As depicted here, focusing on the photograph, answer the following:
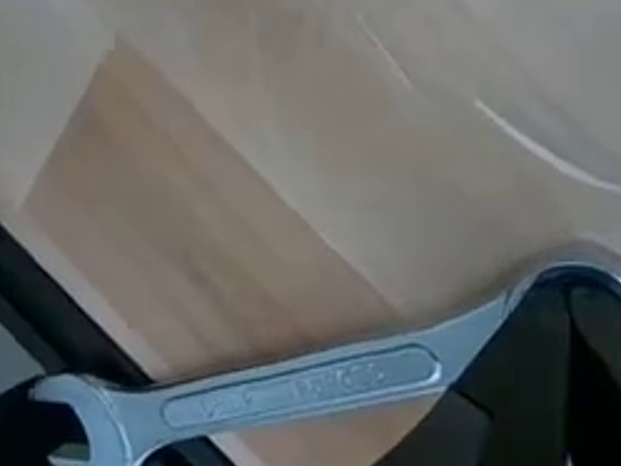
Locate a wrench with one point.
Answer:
(300, 389)

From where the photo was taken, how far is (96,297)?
0.165 meters

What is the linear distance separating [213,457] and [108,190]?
54mm

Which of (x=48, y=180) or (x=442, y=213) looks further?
(x=48, y=180)

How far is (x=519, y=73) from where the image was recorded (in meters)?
0.105

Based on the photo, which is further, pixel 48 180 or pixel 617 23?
pixel 48 180

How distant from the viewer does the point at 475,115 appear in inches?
4.36

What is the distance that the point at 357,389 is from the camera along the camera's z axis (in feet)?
0.441

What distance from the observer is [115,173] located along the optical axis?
0.151 meters

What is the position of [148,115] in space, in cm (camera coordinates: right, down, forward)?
(-2.6, -2.0, 14.2)

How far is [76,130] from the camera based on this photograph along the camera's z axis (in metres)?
0.152

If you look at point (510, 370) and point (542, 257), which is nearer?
point (510, 370)

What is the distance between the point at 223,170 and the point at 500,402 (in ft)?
0.257

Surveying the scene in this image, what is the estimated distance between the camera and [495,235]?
11.6 centimetres

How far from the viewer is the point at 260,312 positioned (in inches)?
5.71

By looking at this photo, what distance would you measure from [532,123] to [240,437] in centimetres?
8.4

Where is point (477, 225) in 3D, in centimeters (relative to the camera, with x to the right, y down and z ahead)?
(2.5, -0.1, 11.7)
